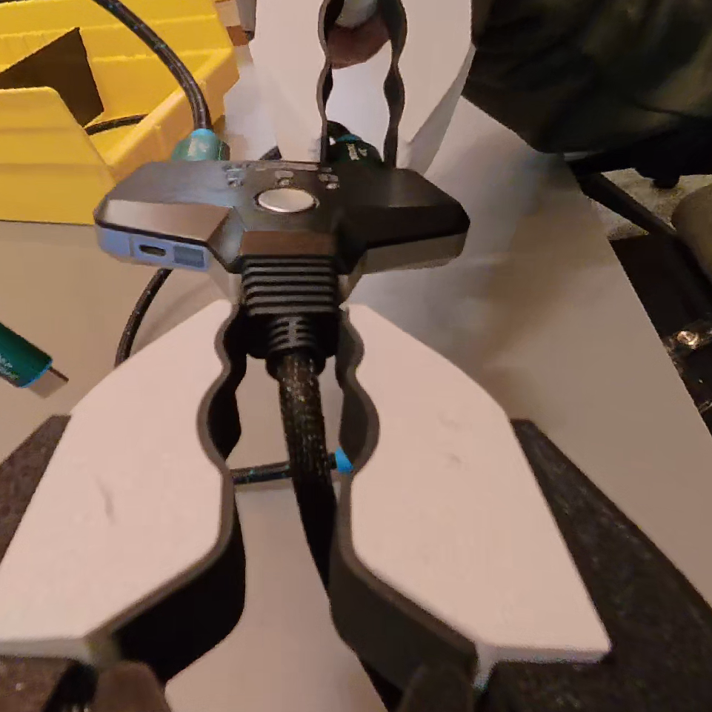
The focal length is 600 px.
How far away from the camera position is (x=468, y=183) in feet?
1.316

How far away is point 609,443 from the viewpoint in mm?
250

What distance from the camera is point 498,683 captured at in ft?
0.208

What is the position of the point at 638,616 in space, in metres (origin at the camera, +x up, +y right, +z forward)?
(-0.029, 0.030, 0.069)

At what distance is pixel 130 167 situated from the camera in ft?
1.288

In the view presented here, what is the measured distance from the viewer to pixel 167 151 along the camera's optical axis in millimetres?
432

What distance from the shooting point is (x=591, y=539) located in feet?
0.255

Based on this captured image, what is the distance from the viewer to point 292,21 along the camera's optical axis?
7.66 inches

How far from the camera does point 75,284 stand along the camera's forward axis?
368 millimetres

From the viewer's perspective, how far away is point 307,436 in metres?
0.111

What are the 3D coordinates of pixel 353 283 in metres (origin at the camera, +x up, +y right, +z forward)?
(0.018, -0.002, 0.149)

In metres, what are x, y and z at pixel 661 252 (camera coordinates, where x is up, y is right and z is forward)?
(0.059, 0.173, 0.369)
